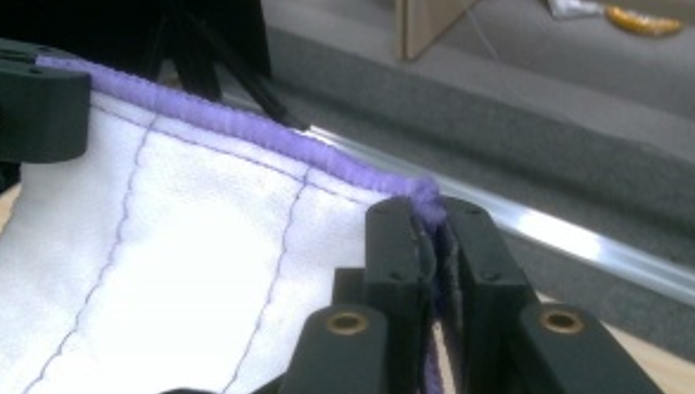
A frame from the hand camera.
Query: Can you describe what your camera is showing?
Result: Black gripper fingers are pinching the corner of a white cloth with purple edging and stitching, while another black gripper holds it at the left, with a metal rail and grey surfaces behind.
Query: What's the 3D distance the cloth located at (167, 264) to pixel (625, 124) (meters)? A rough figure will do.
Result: 1.6 m
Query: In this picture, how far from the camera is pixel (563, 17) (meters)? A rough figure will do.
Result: 1.9 m
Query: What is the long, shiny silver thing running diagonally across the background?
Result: A metal rail
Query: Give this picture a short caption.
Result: Gripper holding a purple-edged white cloth
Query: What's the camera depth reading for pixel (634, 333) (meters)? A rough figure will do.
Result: 1.0 m
